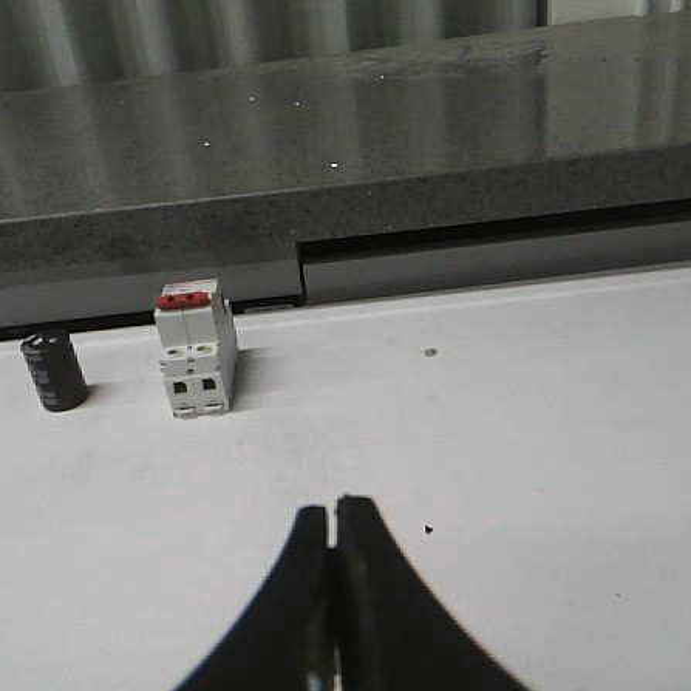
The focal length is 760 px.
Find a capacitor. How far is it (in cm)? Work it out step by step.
Position in the image: (56, 373)
Edges: (40, 331), (69, 408)
Size in the image = √((69 - 40)² + (408 - 331)²) = 82 px
True size ≈ 5.2 cm
Depth = focal length × true size / size in the image = 760 × 5.2 / 82 = 48.2 cm
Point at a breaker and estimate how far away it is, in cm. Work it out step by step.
Position in the image: (195, 350)
Edges: (190, 282), (205, 414)
Size in the image = √((205 - 190)² + (414 - 282)²) = 133 px
True size ≈ 8.3 cm
Depth = focal length × true size / size in the image = 760 × 8.3 / 133 = 47.4 cm
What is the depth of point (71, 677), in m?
0.312
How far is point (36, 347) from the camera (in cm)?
47.3
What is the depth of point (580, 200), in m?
0.531
